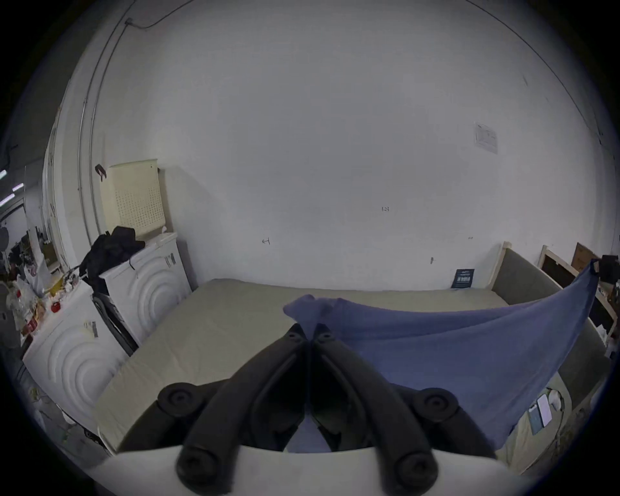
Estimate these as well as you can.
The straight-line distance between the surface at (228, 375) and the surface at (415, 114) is 139.4 cm.
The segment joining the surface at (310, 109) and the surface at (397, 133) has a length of 43.8 cm.
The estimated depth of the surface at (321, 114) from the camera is 72.5 cm.
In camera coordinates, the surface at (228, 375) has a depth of 50.2 cm.
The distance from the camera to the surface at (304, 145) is 79.5 cm.
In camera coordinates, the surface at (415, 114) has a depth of 65.6 cm.
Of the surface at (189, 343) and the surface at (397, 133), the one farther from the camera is the surface at (397, 133).
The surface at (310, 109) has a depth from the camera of 71.8 cm.
